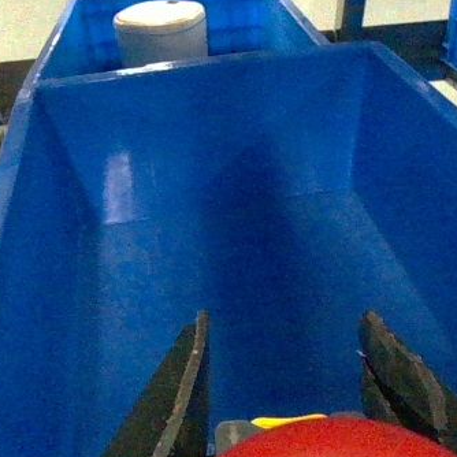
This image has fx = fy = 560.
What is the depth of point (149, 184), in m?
0.598
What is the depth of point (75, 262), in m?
0.526
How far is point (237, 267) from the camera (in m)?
0.554
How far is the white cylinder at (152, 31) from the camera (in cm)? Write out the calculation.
Real span ≈ 13.5 cm
Endpoints: (117, 37), (205, 24)
Apparent span = sqrt((205 - 117)^2 + (37 - 24)^2) = 89 px
Depth = focal length * real span / apparent span = 560 * 13.5 / 89 = 84.9 cm
